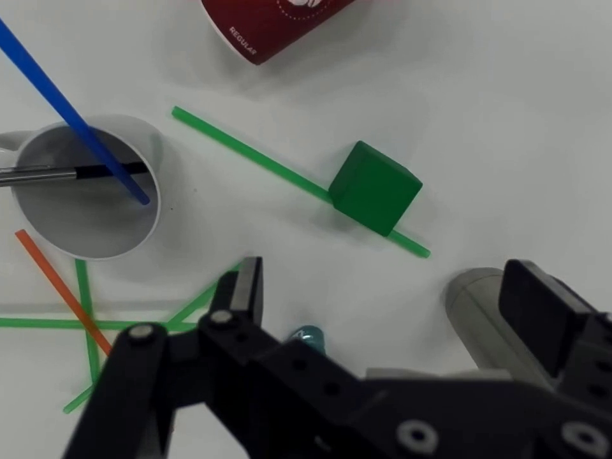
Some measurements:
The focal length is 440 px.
distance between the block seen at (377, 190) and the bottle seen at (481, 312):
13.3 centimetres.
depth reading for the block seen at (377, 190):
32.4 centimetres.
the bottle seen at (481, 312) depth value:
35.4 centimetres.
range to the point at (189, 216):
37.8 centimetres.
distance camera to the point at (598, 85):
35.3 centimetres.
